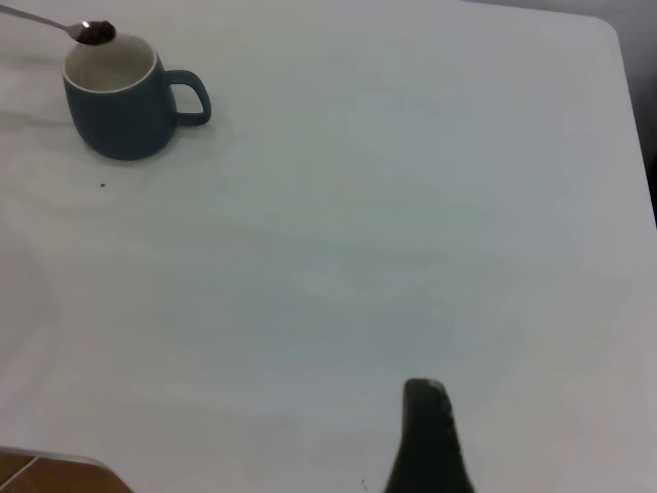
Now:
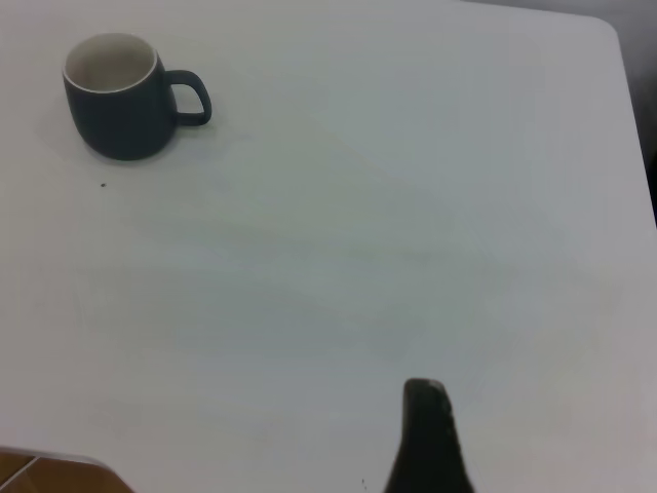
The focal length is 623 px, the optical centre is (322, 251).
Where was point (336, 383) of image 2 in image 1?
[335, 384]
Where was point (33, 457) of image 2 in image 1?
[32, 457]
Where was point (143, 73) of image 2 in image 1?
[142, 73]
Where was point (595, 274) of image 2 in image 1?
[595, 275]
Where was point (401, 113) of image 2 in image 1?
[401, 113]
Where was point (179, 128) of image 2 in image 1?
[178, 128]
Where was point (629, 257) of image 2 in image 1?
[629, 258]
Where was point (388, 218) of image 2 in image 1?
[388, 218]
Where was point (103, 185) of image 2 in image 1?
[102, 185]
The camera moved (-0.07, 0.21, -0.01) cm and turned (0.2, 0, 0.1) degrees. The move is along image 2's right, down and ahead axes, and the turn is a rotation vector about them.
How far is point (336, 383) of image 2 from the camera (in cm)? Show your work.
Same point in image 1: (335, 384)
Lens distortion: small
With the camera's turn undone = (335, 384) rotated by (-0.2, 0, -0.1) degrees = (335, 386)
Parallax in y = 386 - 383 = 3 px, too small to triangulate
Depth by eye ≈ 49.8 cm
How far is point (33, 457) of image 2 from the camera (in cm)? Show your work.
Same point in image 1: (32, 457)
Lens distortion: small
With the camera's turn undone = (32, 457) rotated by (-0.2, 0, -0.1) degrees = (32, 460)
Parallax in y = 460 - 457 = 3 px, too small to triangulate
Depth by eye ≈ 46.5 cm
